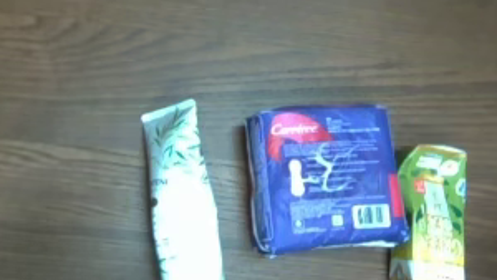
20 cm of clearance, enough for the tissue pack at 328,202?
Yes.
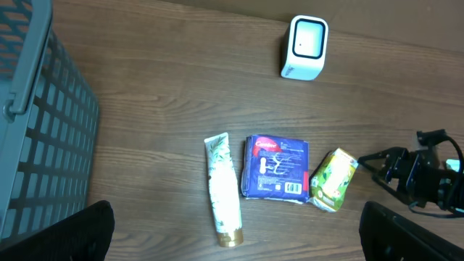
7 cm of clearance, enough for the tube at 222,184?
Yes.
